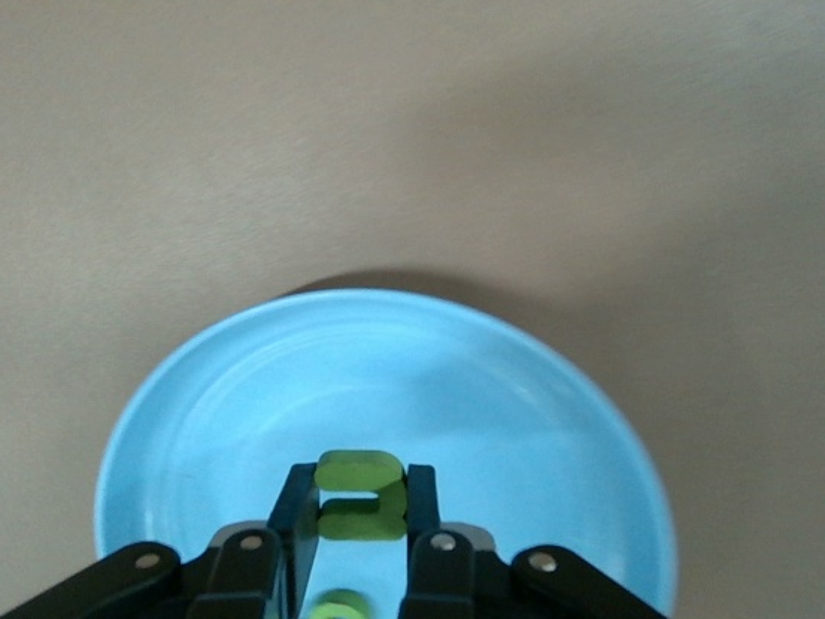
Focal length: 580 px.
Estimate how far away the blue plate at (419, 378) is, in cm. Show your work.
Real size ≈ 17.2 cm
Edges: (126, 410), (651, 464)
Size in the image = √((651 - 126)² + (464 - 410)²) = 528 px
Distance from the camera = focal length · real size / size in the image = 580 · 17.2 / 528 = 18.9 cm
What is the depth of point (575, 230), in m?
0.193
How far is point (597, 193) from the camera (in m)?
0.190
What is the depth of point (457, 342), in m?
0.193
